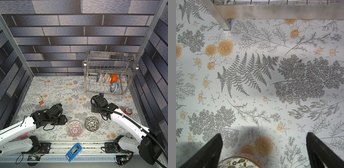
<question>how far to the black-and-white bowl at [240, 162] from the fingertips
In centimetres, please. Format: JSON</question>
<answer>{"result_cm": 15.5}</answer>
